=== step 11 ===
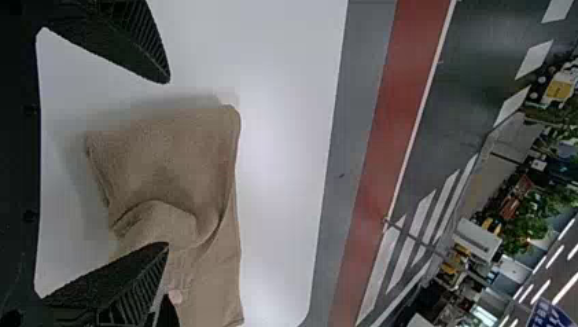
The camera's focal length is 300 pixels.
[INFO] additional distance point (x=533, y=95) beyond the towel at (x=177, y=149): 6.49 m.
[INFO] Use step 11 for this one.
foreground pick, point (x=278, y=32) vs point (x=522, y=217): Point (x=278, y=32).
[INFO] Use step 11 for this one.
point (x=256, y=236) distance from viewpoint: 0.56 m.
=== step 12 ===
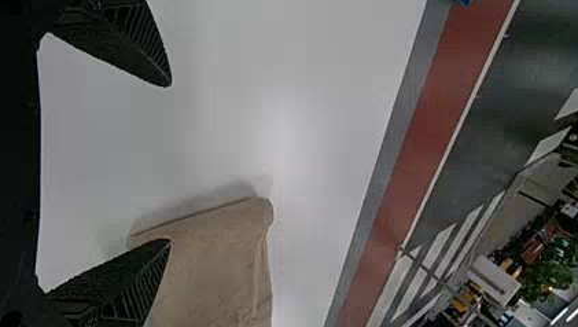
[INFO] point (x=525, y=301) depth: 8.48 m.
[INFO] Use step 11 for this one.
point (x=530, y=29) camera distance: 4.52 m.
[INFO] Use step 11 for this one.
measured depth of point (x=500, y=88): 4.80 m.
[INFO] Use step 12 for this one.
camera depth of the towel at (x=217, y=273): 0.39 m.
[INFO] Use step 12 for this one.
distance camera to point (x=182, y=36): 0.25 m.
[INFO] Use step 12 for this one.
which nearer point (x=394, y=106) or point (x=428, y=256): Point (x=394, y=106).
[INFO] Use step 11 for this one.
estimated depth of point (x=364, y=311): 4.93 m.
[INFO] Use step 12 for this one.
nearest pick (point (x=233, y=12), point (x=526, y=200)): Point (x=233, y=12).
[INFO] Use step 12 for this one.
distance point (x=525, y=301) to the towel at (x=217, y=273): 11.31 m.
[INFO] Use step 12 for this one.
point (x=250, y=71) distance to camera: 0.31 m.
